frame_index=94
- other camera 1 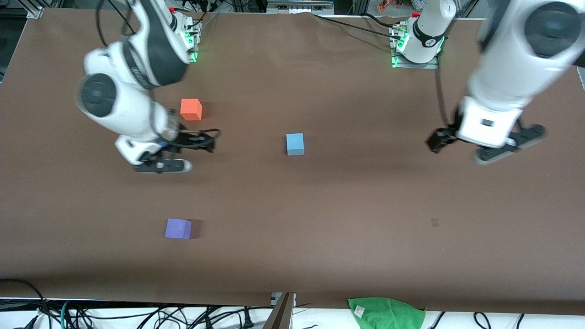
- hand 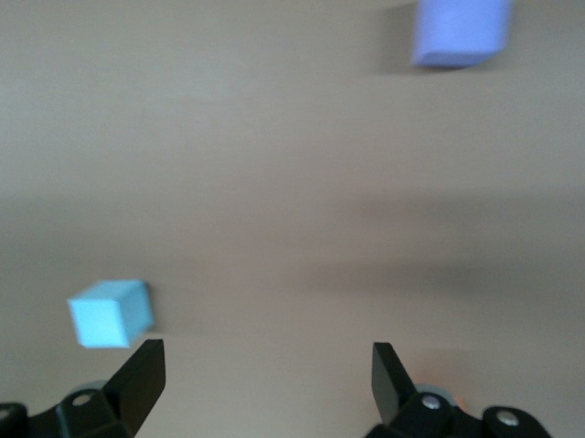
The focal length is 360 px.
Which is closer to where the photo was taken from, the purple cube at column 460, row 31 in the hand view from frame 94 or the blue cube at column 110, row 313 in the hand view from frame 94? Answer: the purple cube
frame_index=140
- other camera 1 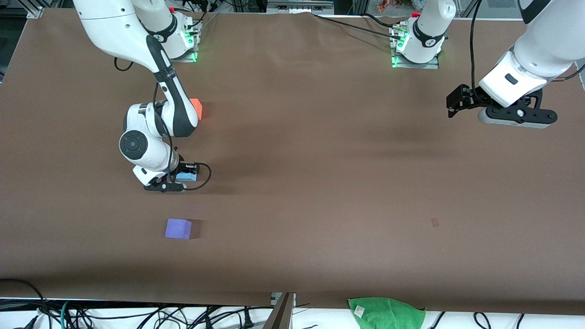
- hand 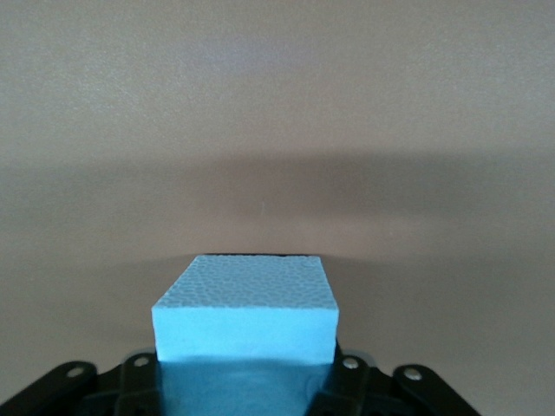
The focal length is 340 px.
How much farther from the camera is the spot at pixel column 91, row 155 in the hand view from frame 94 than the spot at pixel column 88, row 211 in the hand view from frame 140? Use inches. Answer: 10.4 inches
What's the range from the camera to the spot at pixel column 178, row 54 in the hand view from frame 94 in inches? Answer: 15.3 inches
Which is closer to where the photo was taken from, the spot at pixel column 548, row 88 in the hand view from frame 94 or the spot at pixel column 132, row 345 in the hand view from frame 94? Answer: the spot at pixel column 548, row 88 in the hand view from frame 94
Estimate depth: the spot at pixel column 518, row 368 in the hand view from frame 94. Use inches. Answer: 16.6 inches
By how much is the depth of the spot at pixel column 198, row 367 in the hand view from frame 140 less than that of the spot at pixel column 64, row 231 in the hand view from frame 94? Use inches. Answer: 13.7 inches
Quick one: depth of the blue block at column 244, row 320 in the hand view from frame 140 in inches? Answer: 4.3 inches
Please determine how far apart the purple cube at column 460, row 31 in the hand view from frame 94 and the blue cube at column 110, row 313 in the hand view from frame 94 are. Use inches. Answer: 18.0 inches
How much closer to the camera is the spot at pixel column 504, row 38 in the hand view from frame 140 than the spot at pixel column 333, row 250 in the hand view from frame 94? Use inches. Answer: 10.7 inches
